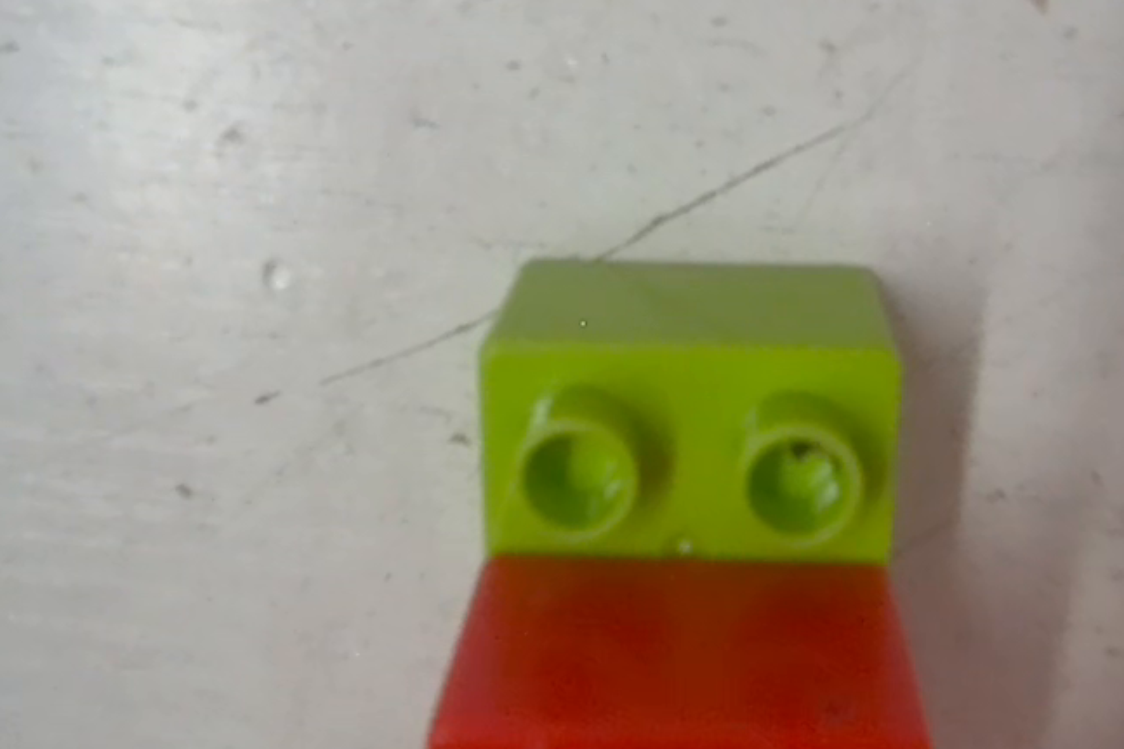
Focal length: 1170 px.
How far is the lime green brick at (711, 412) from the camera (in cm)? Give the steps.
Actual size ≈ 3.2 cm
Opposite edges: (481, 407), (901, 417)
Size in the image = √((901 - 481)² + (417 - 407)²) = 420 px
Distance from the camera = focal length × actual size / size in the image = 1170 × 3.2 / 420 = 8.9 cm
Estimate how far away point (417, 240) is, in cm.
10.7
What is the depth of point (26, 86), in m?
0.10
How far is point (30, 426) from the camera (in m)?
0.11
